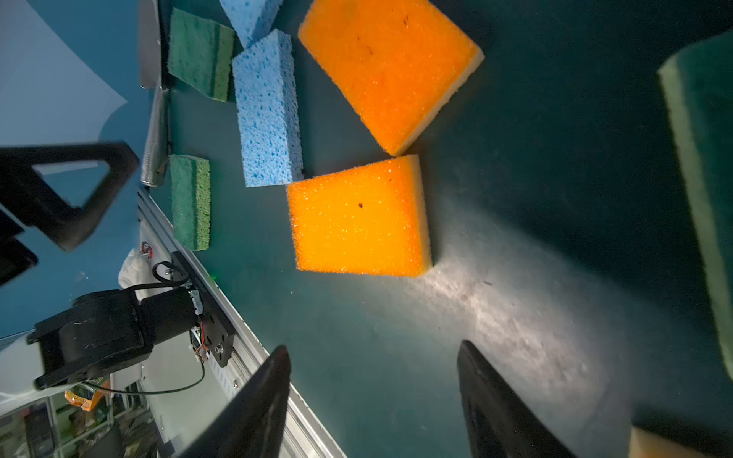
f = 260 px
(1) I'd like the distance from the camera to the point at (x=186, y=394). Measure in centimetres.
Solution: 50.8 centimetres
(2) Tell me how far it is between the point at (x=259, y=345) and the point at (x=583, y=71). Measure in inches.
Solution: 14.6 inches
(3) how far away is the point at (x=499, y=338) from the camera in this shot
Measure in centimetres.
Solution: 14.9 centimetres
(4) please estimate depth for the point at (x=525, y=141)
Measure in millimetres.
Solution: 131 millimetres
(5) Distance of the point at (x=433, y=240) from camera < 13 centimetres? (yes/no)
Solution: No
